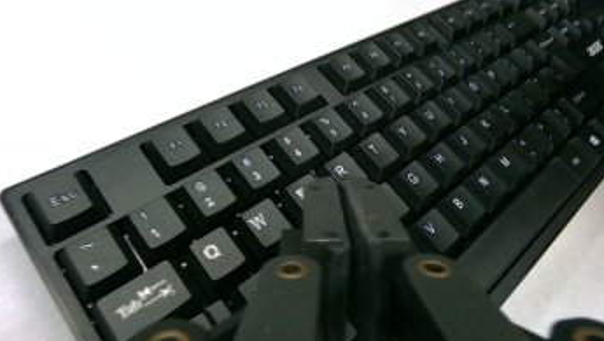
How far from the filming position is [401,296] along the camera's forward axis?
0.069 metres

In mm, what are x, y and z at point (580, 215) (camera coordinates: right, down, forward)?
(141, 23, 188)

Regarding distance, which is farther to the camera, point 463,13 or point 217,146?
point 463,13

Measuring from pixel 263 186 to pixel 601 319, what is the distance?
0.156 m

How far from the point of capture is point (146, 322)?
0.103 meters

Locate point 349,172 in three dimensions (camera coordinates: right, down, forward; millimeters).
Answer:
(18, 1, 145)

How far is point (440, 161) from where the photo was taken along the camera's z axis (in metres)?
0.158

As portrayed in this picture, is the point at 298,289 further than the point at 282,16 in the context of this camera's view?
No

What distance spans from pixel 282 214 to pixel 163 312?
1.90 inches

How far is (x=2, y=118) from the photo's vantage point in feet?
0.490

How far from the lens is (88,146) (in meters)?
0.151

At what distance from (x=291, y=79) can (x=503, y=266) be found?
11.2 cm

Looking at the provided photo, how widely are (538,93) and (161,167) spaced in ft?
0.628

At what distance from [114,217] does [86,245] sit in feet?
0.040

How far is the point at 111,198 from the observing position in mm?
122

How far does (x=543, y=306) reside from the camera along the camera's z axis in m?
0.155

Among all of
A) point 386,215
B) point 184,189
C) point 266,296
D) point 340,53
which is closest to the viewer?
point 266,296

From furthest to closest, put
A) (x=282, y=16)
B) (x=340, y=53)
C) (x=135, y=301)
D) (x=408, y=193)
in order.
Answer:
(x=282, y=16), (x=340, y=53), (x=408, y=193), (x=135, y=301)

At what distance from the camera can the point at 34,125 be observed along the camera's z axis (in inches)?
5.93

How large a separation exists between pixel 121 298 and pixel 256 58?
0.135 m

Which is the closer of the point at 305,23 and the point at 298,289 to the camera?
the point at 298,289

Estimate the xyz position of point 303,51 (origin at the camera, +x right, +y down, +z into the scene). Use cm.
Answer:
(0.1, -6.5, 21.0)

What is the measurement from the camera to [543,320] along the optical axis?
15.2cm
